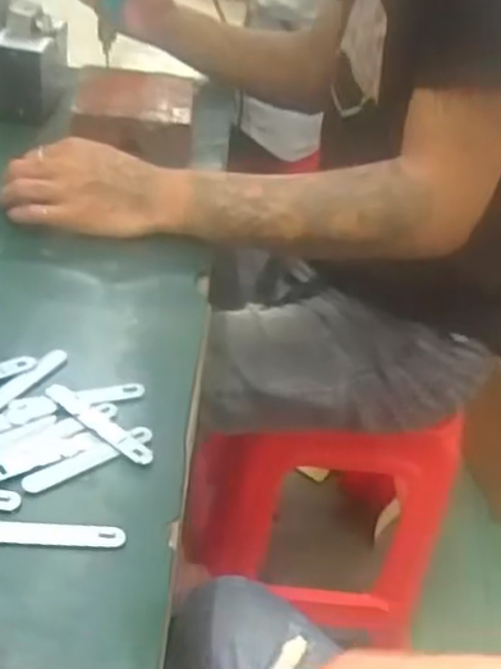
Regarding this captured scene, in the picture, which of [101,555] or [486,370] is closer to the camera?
[101,555]

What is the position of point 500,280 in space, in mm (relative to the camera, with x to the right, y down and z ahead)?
(265, -54, 899)

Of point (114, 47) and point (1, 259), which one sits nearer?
point (1, 259)

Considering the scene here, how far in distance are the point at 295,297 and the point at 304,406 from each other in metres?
0.170

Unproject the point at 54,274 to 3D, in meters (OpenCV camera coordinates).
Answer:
(-0.163, -0.050, 0.642)

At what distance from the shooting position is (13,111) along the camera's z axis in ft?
2.814

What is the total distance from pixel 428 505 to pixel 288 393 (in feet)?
1.110

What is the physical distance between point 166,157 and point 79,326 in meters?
0.341

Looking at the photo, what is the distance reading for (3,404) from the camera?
19.96 inches

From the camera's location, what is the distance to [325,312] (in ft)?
2.988

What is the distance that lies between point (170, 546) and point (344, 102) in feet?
2.029

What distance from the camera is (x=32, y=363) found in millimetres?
547

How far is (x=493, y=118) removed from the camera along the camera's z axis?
692mm

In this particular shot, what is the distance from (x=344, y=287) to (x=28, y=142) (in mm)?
390

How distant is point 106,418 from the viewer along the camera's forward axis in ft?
1.685

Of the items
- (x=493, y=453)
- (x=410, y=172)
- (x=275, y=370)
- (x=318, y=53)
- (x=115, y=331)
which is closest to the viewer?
(x=115, y=331)

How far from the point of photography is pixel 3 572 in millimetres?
405

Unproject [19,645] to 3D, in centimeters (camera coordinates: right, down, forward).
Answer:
(-11.6, 15.7, 37.2)

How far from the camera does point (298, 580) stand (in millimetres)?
1385

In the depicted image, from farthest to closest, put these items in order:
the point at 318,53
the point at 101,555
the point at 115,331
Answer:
the point at 318,53, the point at 115,331, the point at 101,555

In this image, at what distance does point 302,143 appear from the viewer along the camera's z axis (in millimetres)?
1549

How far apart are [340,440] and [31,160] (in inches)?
19.73

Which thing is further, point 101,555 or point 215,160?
point 215,160
